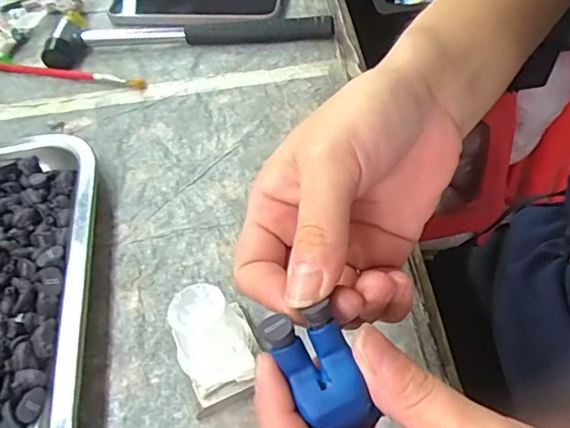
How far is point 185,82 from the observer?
463mm

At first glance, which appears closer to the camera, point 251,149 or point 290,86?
point 251,149

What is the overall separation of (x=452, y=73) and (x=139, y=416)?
221 millimetres

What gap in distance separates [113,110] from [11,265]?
15.9cm

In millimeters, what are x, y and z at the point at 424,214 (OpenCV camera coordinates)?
(58, 0, 225)

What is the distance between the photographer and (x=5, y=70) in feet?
1.63

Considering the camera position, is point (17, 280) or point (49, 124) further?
point (49, 124)

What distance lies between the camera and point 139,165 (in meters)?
0.40

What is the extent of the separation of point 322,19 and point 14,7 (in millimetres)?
302

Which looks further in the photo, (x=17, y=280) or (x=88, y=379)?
(x=17, y=280)

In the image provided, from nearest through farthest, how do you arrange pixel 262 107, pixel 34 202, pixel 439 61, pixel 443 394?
pixel 443 394 → pixel 439 61 → pixel 34 202 → pixel 262 107

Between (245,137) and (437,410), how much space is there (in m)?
0.28

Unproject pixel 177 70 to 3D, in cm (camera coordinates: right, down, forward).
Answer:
(-9.1, -12.1, 47.3)

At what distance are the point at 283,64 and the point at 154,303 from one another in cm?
23.8

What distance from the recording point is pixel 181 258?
345 millimetres

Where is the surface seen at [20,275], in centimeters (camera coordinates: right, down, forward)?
(-15.9, 3.7, 34.1)

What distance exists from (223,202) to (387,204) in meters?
0.17

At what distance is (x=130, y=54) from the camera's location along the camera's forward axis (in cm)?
49.9

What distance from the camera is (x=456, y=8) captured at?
0.812ft

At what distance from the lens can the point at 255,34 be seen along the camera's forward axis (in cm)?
48.4

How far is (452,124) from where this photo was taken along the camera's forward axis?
21.9cm

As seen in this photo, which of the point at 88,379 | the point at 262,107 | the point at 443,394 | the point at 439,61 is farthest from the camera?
the point at 262,107

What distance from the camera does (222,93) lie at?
44.9 centimetres
